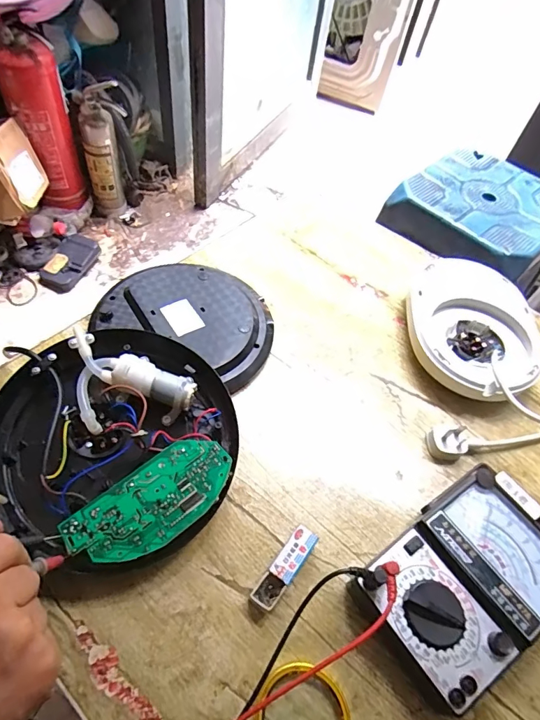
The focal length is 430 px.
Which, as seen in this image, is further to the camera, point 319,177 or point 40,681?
point 319,177

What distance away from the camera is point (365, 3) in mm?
1813

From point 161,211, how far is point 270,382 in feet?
3.549

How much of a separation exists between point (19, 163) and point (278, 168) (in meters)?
1.072

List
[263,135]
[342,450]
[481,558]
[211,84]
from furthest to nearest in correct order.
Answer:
[263,135] > [211,84] > [342,450] > [481,558]

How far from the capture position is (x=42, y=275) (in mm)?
1122

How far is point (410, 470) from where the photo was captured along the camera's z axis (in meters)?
0.446

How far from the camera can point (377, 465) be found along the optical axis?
44.6 cm

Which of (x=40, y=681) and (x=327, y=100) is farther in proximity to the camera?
(x=327, y=100)

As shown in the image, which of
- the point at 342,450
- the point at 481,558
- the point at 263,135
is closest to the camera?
the point at 481,558

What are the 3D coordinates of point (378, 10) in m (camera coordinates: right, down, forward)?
(0.412, -1.344, 1.746)

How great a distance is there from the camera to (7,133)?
99.3 cm

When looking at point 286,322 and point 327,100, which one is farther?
point 327,100

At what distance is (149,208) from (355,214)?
130.9 centimetres

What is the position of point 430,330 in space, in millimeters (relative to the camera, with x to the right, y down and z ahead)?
(193, -34, 534)

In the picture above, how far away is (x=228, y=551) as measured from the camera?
0.374 meters

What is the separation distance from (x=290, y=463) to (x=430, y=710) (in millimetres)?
220

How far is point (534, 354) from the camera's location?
0.515 m

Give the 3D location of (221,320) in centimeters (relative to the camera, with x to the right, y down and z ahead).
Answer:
(-5.9, -4.6, 51.2)

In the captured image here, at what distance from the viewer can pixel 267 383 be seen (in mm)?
486

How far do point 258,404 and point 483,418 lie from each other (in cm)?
25.6

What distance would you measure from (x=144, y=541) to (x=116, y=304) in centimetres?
29.8

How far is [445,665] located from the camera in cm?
31.1
